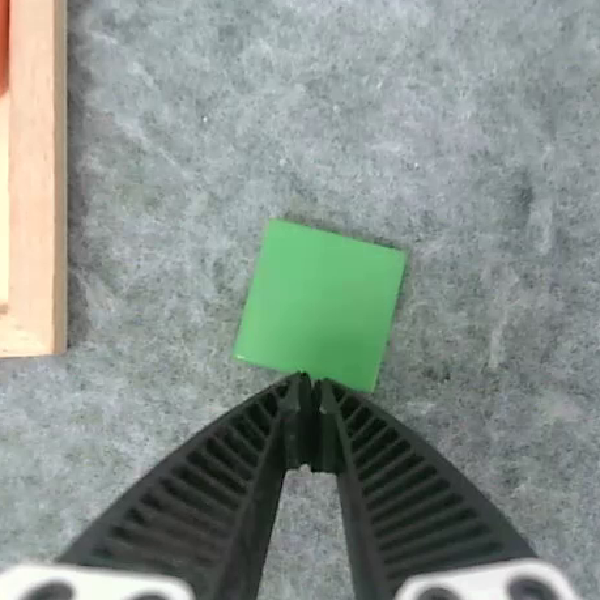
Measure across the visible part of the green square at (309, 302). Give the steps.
Real size ~ 3.6 cm
Endpoints: (248, 287), (391, 323)
Apparent size = sqrt((391 - 248)**2 + (323 - 287)**2) = 147 px
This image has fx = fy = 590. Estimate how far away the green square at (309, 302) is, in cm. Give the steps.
Distance from the camera = focal length * real size / apparent size = 590 * 3.6 / 147 = 14.4 cm
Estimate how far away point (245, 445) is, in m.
0.106
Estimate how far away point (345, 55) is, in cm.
15.4
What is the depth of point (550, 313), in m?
0.158
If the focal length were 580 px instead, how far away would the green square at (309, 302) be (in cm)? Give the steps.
Distance from the camera = focal length * real size / apparent size = 580 * 3.6 / 147 = 14.2 cm
